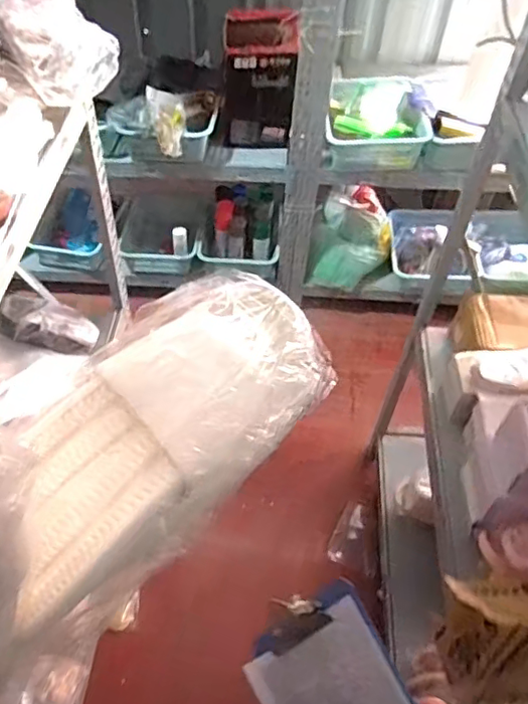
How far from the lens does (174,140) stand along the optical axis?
5.472 feet

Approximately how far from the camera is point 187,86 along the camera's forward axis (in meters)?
1.835

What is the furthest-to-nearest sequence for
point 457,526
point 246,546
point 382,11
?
point 382,11
point 246,546
point 457,526

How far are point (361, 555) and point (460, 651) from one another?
886mm

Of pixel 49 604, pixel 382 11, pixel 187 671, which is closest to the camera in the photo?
pixel 49 604

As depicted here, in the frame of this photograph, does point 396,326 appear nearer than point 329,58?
No

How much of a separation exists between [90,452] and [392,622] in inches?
48.20

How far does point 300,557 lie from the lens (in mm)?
1513

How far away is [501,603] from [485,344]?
0.595 metres

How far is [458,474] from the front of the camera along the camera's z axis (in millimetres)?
1105

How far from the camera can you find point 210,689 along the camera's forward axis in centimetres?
129.7

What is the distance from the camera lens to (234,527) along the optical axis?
1547 millimetres

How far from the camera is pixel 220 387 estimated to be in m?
0.332

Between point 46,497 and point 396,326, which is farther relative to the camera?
point 396,326

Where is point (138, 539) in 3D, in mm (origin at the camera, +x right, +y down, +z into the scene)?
(-75, 113, 317)

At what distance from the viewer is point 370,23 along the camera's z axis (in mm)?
1984

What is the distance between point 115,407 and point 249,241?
1.785m

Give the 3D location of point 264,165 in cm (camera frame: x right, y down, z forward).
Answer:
(-1.1, -55.7, 183.1)

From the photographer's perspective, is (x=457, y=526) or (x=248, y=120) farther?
(x=248, y=120)

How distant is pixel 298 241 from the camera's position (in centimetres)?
199.4

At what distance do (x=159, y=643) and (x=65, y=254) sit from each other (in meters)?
1.360

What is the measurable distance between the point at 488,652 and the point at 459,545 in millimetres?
287

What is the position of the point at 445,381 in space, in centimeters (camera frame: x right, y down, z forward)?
(38.2, 7.3, 125.7)
